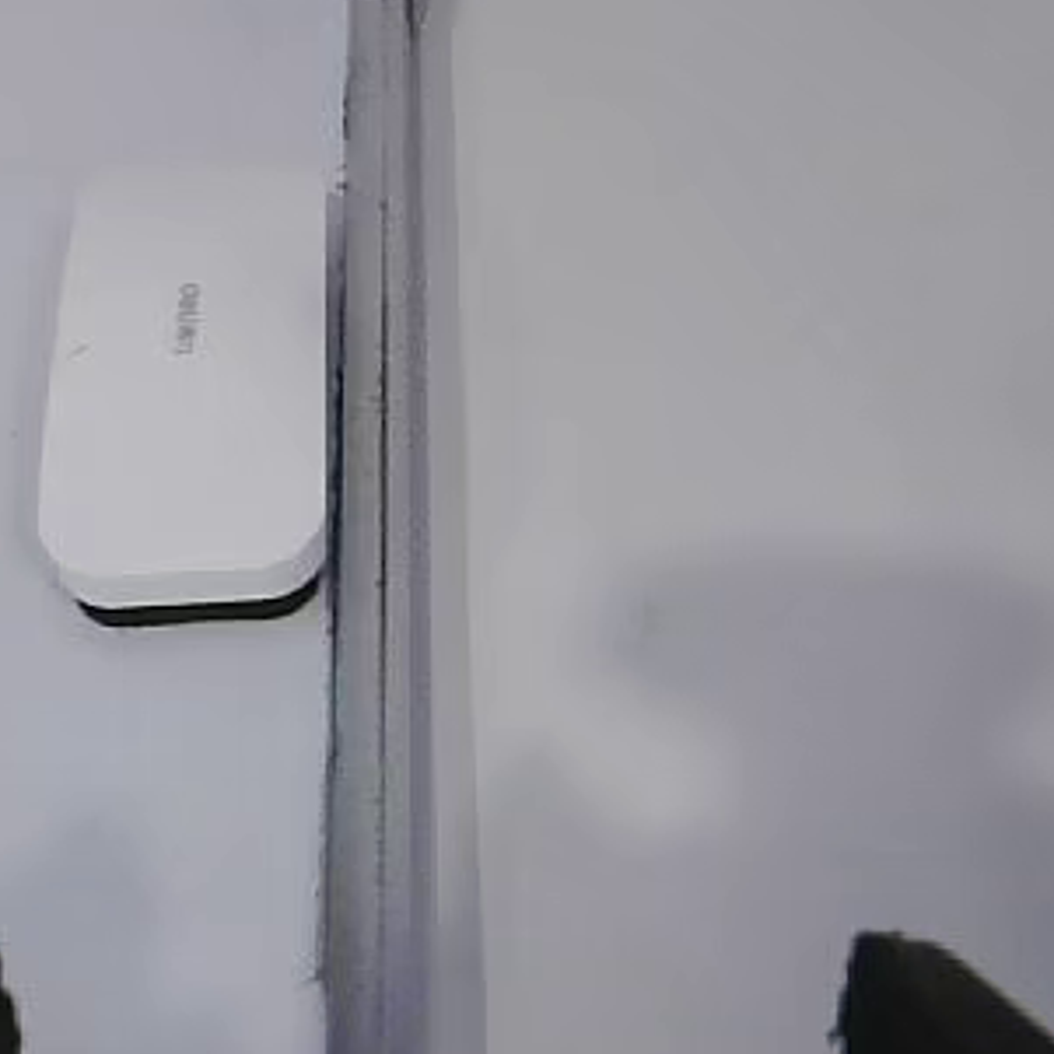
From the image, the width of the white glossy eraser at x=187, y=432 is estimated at 0.064 meters.
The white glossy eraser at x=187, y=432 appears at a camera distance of 0.386 meters.
